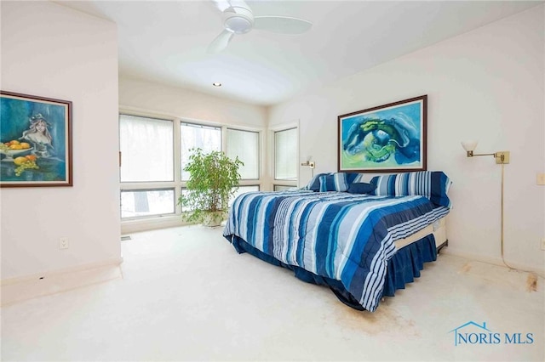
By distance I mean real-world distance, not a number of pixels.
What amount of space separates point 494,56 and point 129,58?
424cm

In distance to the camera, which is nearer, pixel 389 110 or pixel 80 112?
pixel 80 112

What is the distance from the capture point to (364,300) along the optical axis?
1581 millimetres

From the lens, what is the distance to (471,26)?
2555 mm

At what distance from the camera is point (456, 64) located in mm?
2738

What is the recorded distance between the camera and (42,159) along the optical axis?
2152 mm

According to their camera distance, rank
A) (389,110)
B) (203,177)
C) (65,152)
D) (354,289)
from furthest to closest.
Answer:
(203,177) > (389,110) > (65,152) > (354,289)

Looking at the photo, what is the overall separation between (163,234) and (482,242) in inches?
163

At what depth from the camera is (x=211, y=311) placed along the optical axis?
170 cm

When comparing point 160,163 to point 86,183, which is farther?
point 160,163

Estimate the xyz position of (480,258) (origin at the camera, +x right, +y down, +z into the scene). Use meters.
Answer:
(2.26, 0.84, 2.62)

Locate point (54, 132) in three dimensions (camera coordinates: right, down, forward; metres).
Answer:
(-1.98, -0.44, 2.20)

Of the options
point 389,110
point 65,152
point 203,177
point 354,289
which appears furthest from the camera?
point 203,177

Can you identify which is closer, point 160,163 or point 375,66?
point 375,66

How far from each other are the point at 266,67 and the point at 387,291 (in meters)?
3.12

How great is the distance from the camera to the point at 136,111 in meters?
3.90

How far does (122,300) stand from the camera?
1831 millimetres

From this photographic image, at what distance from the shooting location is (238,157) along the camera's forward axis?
4.88 m

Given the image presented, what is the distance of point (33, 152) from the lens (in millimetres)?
2113

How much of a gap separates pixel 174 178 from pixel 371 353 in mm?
3979

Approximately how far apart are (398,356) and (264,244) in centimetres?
142

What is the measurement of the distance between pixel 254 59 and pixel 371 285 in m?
2.98

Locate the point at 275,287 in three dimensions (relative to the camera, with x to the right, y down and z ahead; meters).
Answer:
(0.03, 0.91, 2.06)
